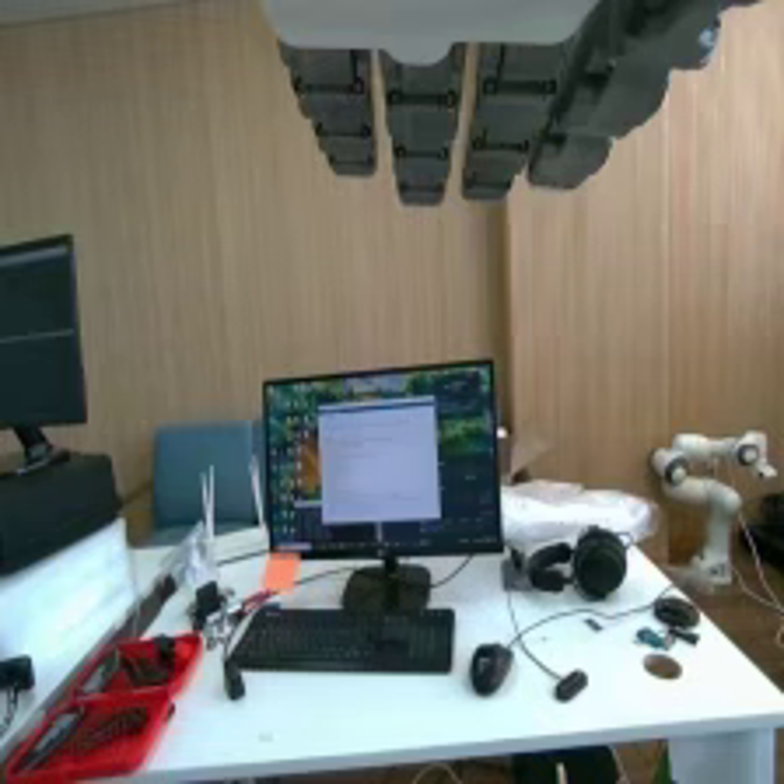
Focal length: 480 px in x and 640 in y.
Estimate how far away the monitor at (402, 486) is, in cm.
110.8
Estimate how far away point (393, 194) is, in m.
2.710
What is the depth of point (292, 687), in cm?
86.9
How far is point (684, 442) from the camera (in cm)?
243.4
